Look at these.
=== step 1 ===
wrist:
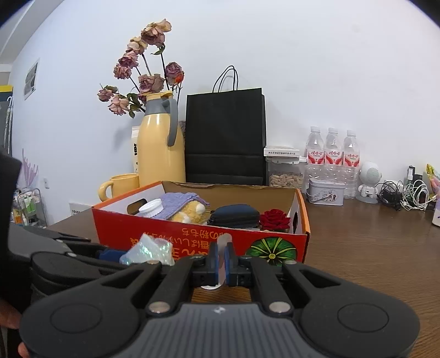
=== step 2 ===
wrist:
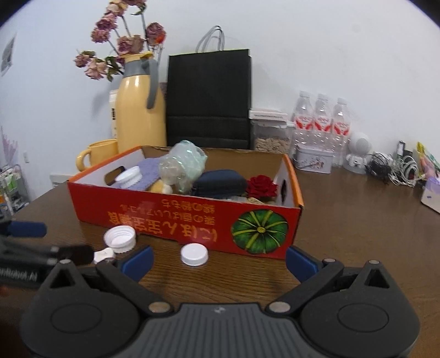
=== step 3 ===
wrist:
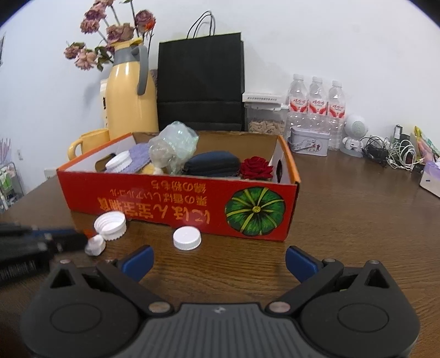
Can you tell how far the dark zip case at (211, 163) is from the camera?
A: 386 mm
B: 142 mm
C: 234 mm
C

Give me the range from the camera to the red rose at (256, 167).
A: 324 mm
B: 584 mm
A

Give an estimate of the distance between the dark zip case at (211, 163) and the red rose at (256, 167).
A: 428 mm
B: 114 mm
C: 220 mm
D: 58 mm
B

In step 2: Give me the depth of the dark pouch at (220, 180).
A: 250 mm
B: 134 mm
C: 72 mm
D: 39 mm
A

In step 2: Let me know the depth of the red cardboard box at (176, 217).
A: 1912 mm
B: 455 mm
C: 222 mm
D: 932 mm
C

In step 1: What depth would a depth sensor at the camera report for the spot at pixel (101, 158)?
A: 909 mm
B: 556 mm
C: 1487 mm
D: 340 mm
A

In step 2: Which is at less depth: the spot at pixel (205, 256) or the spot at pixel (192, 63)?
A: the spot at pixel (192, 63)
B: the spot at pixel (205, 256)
B

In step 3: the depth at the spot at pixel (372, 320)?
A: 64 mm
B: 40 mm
B

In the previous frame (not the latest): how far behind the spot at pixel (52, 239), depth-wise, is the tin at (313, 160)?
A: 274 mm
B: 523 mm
A

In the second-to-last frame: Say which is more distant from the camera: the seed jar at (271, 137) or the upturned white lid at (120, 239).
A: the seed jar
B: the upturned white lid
A

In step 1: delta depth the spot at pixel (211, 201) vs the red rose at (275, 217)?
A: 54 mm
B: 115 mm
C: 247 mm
B

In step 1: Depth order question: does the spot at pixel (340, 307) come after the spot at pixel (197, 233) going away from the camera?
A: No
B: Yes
A

